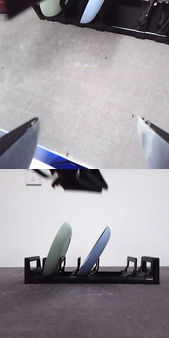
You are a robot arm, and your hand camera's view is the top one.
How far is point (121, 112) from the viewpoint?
43.5cm

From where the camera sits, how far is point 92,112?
45.4 cm

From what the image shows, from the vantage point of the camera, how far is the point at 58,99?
49.2cm

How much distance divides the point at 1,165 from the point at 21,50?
1.796 ft

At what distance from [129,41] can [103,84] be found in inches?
5.26

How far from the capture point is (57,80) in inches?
20.31

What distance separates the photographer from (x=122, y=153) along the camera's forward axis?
0.400 metres

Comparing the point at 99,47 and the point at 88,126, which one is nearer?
the point at 88,126

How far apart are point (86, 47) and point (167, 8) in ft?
0.743

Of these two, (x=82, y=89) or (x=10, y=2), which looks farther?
(x=82, y=89)

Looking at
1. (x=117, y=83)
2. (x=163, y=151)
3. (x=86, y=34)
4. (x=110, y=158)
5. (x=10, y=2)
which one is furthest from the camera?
(x=86, y=34)

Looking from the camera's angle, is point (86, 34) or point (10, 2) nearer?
point (10, 2)

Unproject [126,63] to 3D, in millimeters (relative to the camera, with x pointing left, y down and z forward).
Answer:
(-101, -50, 484)

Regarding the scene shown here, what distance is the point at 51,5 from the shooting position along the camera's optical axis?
19.88 inches

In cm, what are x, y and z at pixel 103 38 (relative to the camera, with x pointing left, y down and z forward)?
(-4.9, -12.3, 53.4)

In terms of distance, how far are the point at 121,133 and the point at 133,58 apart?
18.5cm

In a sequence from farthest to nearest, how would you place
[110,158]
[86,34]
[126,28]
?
1. [86,34]
2. [126,28]
3. [110,158]

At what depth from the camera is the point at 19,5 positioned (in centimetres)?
34.9

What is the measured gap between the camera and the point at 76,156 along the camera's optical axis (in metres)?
0.422

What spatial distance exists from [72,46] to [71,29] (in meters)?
0.058

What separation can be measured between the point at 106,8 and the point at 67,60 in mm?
177

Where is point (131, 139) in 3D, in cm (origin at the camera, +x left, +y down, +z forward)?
(-9.7, 11.3, 40.6)

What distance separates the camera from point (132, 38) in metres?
0.510
